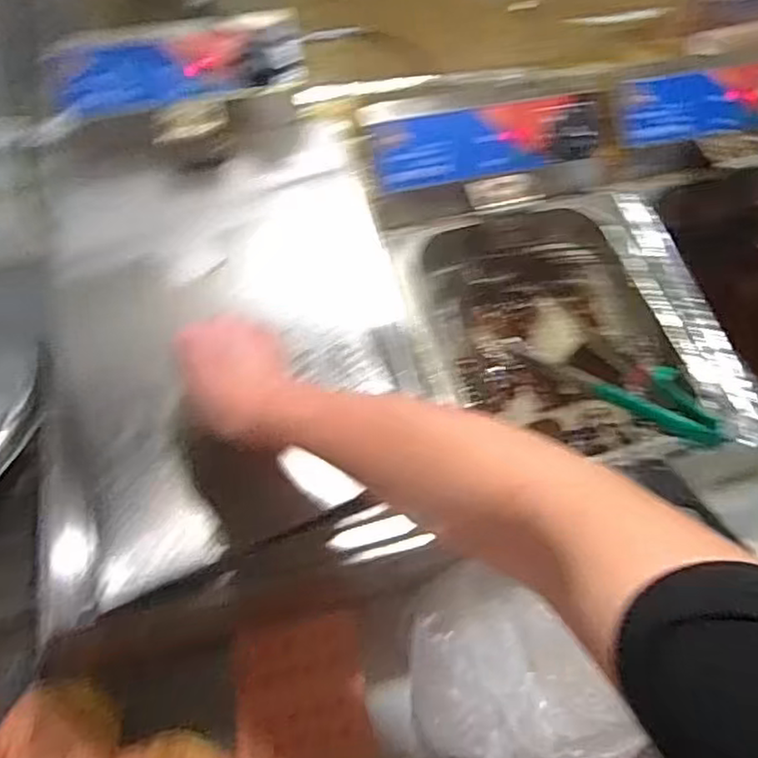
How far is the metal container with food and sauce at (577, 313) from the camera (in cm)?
75.7
